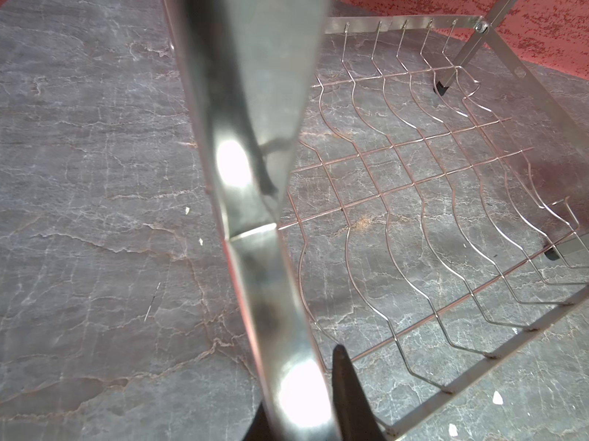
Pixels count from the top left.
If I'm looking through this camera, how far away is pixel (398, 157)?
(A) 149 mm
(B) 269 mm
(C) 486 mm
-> (B) 269 mm
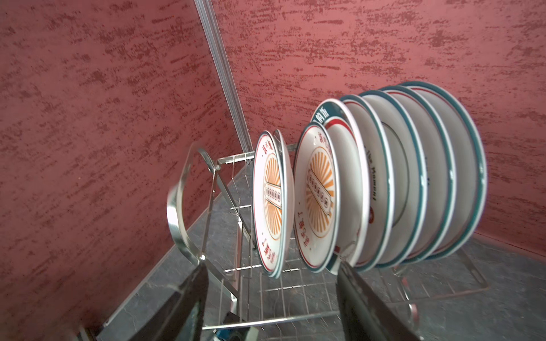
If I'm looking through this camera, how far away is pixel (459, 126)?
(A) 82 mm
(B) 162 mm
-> (B) 162 mm
